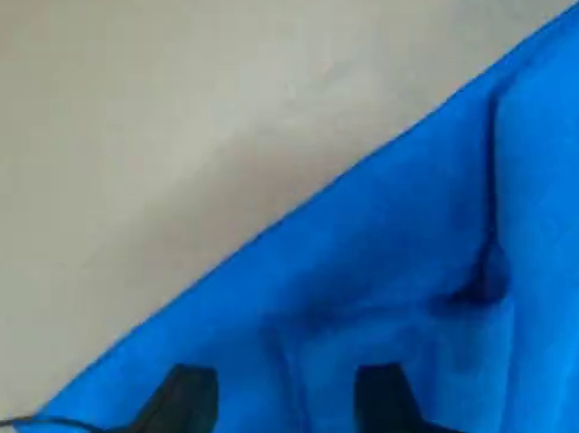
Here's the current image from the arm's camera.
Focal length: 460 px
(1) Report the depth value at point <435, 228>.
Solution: 19.4 centimetres
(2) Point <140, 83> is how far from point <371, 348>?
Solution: 15.2 centimetres
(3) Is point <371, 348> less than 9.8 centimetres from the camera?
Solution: no
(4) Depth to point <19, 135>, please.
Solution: 20.2 centimetres
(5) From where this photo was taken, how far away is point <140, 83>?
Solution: 19.8 centimetres
